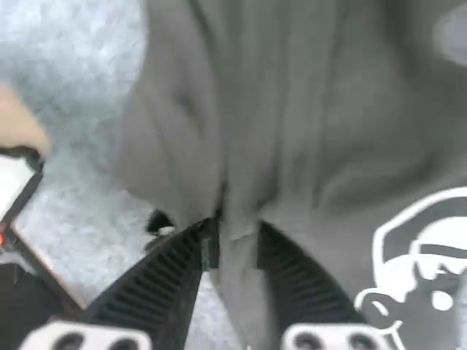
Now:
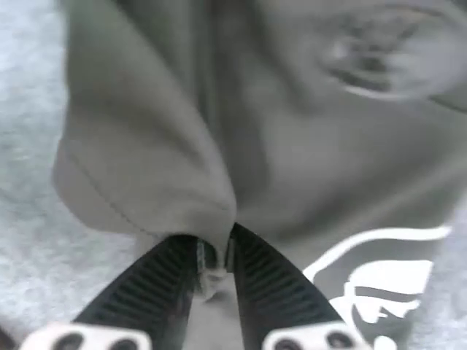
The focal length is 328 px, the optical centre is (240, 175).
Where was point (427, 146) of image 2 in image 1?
out of view
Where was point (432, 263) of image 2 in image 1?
out of view
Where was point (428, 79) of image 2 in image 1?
out of view
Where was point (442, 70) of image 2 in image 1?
out of view
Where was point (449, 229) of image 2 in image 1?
out of view
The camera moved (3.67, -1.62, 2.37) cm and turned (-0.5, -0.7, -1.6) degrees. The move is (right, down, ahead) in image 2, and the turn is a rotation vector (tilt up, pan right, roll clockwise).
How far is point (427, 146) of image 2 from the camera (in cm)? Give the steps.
Same point in image 1: out of view, so can't triangulate
Estimated depth ≈ 11.7 cm
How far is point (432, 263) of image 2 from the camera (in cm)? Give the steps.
Same point in image 1: out of view, so can't triangulate
Estimated depth ≈ 14.4 cm
